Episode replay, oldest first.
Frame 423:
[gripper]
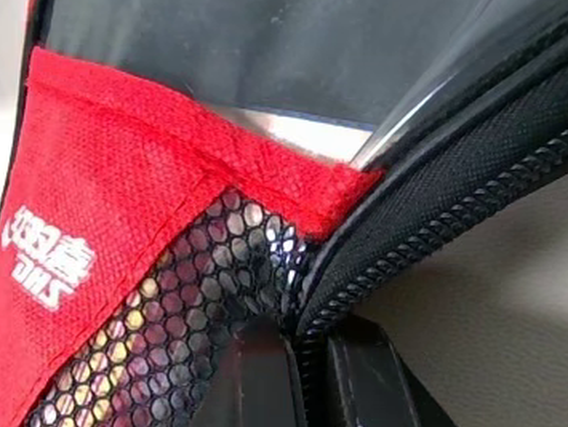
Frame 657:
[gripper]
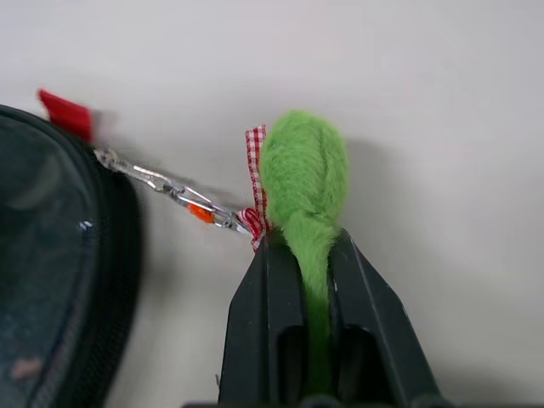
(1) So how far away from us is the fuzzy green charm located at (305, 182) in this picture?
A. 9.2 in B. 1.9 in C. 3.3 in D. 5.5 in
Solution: C
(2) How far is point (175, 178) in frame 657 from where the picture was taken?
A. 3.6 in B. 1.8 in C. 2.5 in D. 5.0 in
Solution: D
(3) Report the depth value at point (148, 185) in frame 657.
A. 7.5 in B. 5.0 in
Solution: B
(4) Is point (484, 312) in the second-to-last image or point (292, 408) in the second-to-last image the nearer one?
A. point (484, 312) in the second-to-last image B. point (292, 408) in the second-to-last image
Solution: B
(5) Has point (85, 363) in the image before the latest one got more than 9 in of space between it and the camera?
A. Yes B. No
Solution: B
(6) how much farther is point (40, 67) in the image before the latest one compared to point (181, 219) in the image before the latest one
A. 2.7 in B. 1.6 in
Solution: B
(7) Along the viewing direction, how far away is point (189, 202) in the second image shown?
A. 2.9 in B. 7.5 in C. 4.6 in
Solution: C
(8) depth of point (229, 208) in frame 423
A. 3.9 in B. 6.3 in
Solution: A
